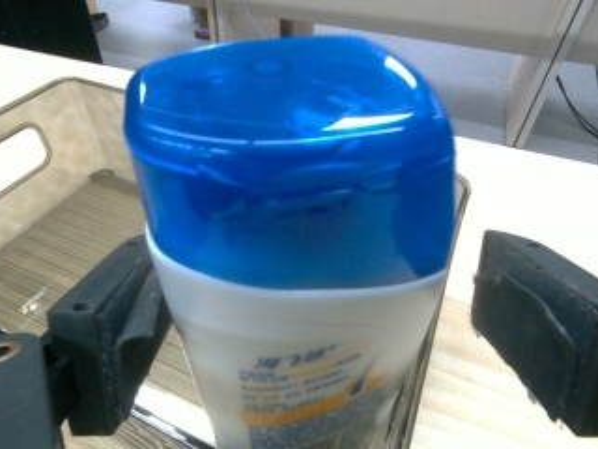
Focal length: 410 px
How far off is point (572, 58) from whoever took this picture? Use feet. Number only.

4.0

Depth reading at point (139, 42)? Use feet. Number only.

6.7

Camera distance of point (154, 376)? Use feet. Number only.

0.7

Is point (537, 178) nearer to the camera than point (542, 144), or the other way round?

point (537, 178)

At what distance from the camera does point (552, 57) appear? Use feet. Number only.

4.1

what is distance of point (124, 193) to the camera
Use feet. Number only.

1.0

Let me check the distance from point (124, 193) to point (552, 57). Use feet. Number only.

4.6

